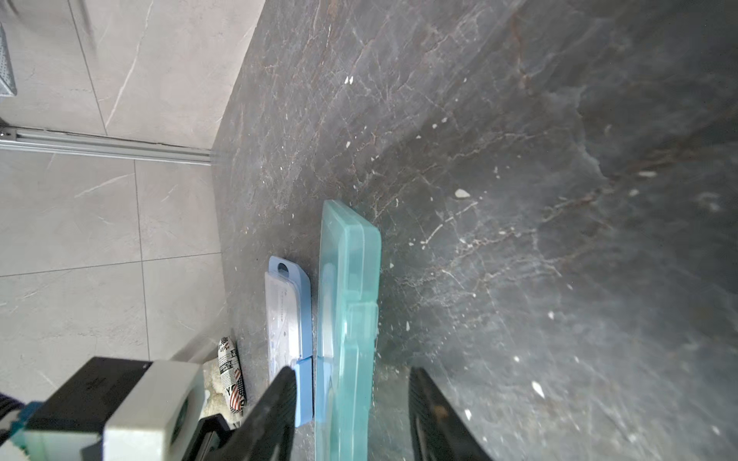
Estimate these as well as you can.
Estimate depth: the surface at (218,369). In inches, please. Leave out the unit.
25.4
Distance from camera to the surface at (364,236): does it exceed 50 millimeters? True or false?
True
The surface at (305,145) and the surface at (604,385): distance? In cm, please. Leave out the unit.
30.3
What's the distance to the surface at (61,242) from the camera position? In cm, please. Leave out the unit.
59.5
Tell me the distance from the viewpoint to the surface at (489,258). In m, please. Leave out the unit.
0.149
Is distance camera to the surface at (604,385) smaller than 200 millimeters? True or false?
True
